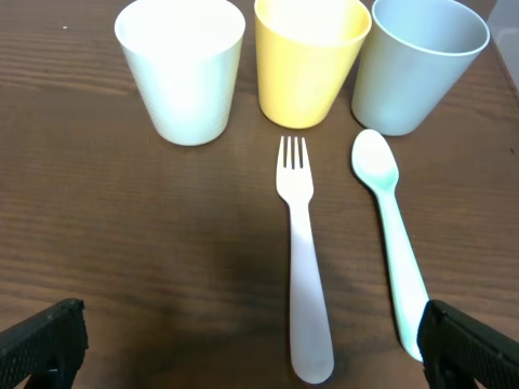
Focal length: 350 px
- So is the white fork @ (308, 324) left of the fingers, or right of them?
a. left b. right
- b. right
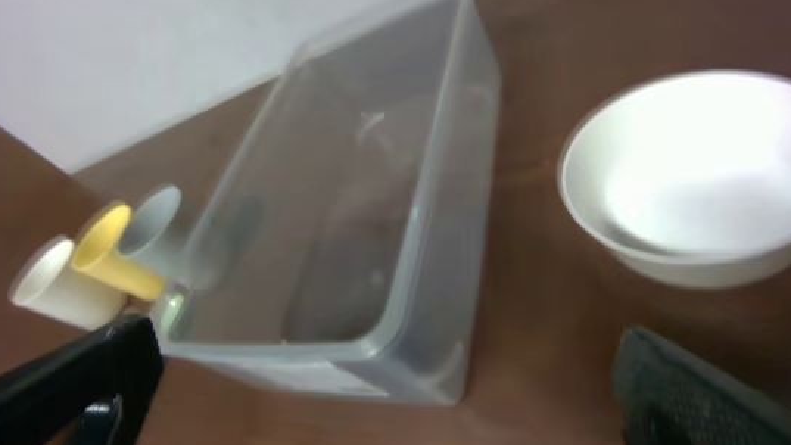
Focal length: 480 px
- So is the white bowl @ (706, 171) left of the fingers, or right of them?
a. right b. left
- a. right
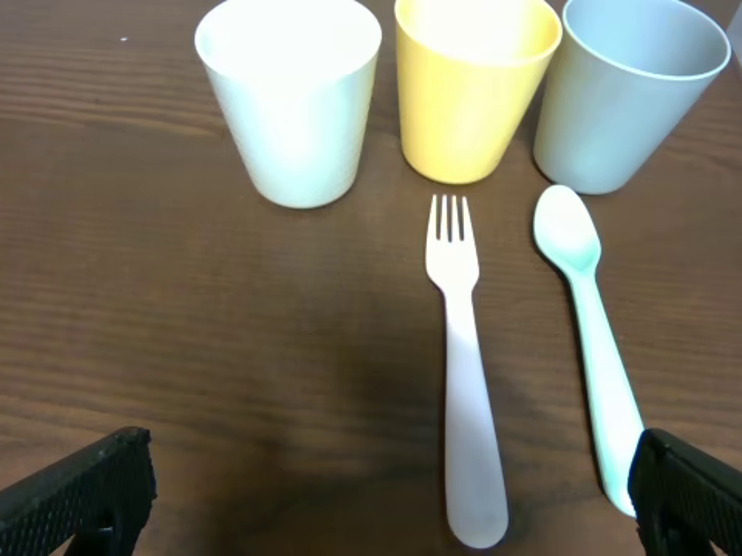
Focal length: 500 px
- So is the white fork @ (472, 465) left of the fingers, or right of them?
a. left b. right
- b. right
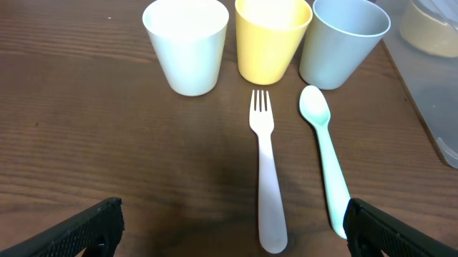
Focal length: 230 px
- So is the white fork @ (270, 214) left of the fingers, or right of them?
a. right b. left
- a. right
